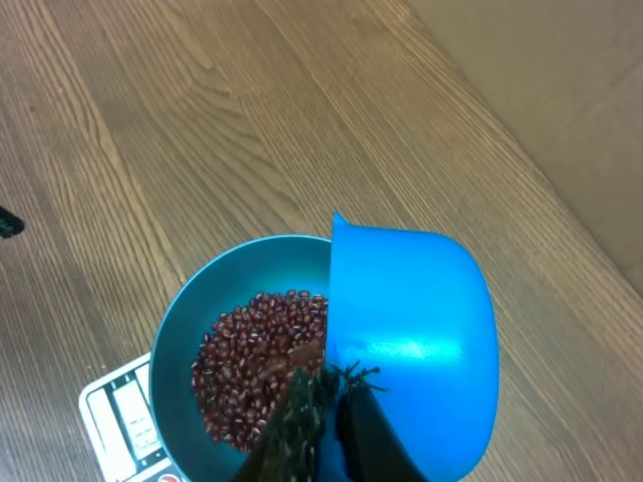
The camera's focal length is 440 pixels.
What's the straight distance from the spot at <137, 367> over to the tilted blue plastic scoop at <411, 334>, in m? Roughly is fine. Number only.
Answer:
0.29
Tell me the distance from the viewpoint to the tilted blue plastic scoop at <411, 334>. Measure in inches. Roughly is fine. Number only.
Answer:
4
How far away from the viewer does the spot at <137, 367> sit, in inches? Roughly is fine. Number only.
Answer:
13
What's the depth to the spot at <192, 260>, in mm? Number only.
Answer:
383
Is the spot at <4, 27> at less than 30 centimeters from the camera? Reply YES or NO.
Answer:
NO
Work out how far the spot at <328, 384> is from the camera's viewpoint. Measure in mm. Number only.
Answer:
86
